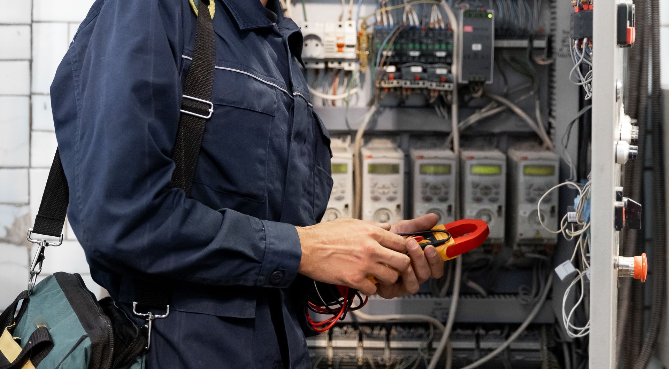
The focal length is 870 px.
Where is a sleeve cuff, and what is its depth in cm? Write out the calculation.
Position in the image: (279, 255)
Opposite edges: (277, 287), (283, 223)
Span in the image = sqrt((283 - 277)^2 + (287 - 223)^2) = 64 px
True span ≈ 8.1 cm
Depth = focal length * true span / span in the image = 870 * 8.1 / 64 = 110.1 cm
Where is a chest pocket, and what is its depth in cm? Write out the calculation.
Position in the image: (238, 137)
Opposite edges: (233, 202), (242, 73)
Span in the image = sqrt((242 - 233)^2 + (202 - 73)^2) = 129 px
True span ≈ 16.8 cm
Depth = focal length * true span / span in the image = 870 * 16.8 / 129 = 113.3 cm
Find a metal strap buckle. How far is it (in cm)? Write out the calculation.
Position in the image: (38, 257)
Opposite edges: (29, 295), (43, 238)
Span in the image = sqrt((43 - 29)^2 + (295 - 238)^2) = 59 px
True span ≈ 8.0 cm
Depth = focal length * true span / span in the image = 870 * 8.0 / 59 = 118.0 cm
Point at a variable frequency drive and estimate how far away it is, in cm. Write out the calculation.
Position in the image: (435, 183)
Opposite edges: (431, 149), (439, 223)
Span in the image = sqrt((439 - 431)^2 + (223 - 149)^2) = 74 px
True span ≈ 17.7 cm
Depth = focal length * true span / span in the image = 870 * 17.7 / 74 = 208.1 cm
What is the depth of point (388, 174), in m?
2.08
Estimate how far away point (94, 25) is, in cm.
110.2
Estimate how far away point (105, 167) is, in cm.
103.4
